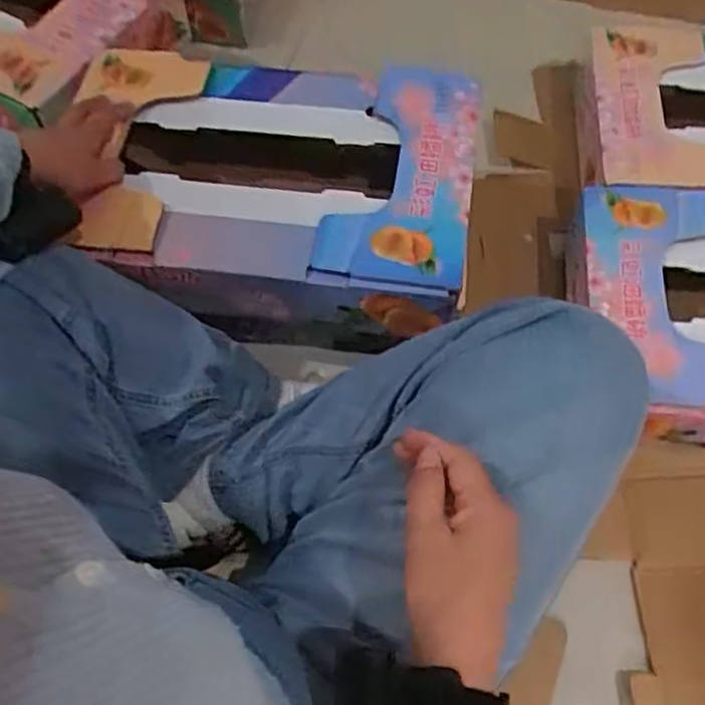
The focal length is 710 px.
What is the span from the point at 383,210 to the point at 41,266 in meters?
0.284

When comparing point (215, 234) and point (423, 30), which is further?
point (423, 30)

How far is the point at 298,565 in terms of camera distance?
1.655ft

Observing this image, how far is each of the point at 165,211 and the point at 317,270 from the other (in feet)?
0.503

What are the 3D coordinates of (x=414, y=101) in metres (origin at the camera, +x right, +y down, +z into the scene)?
(0.060, -0.242, 0.686)

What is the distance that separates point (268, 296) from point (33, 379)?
8.12 inches

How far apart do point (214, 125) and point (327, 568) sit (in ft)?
1.388

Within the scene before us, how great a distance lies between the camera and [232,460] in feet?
1.942

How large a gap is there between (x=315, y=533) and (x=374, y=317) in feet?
0.682

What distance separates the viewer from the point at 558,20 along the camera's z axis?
3.006ft

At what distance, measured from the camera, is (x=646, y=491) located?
702 millimetres

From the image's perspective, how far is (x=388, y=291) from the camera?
1.986 feet

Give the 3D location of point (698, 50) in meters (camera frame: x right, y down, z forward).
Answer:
(0.401, -0.350, 0.823)

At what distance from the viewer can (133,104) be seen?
68.5 centimetres

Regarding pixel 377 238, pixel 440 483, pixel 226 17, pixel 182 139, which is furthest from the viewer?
pixel 226 17

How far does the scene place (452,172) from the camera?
644 millimetres

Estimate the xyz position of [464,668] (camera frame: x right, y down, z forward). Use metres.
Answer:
(0.054, 0.153, 0.345)

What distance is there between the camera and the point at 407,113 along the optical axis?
0.684 meters

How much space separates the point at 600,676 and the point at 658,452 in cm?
22.3

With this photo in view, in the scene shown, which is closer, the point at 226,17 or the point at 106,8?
the point at 106,8

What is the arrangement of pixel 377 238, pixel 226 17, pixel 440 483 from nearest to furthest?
1. pixel 440 483
2. pixel 377 238
3. pixel 226 17

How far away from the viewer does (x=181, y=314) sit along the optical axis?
2.064 feet
